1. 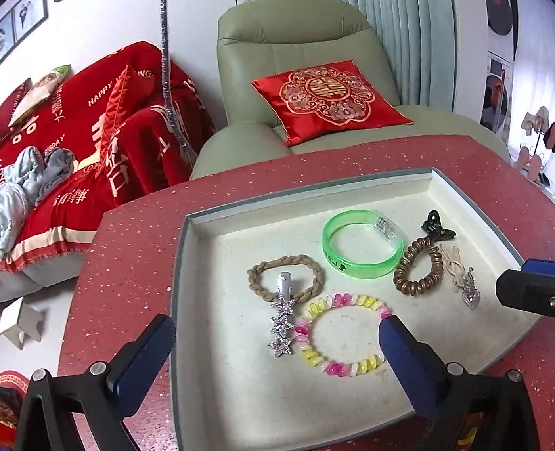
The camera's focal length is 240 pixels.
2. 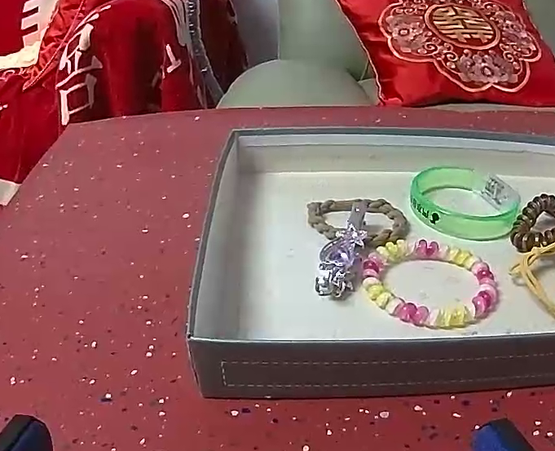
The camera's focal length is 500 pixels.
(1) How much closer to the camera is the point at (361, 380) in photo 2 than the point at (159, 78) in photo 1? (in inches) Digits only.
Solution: 28.8
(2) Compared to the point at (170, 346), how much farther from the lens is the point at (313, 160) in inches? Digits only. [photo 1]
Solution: 10.3
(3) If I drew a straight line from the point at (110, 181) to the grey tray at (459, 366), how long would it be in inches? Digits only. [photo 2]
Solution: 11.7
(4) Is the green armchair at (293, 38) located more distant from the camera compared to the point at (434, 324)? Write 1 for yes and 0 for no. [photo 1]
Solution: 1
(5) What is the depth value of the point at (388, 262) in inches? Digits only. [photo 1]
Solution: 7.1
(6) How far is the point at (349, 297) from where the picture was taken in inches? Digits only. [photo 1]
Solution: 6.7
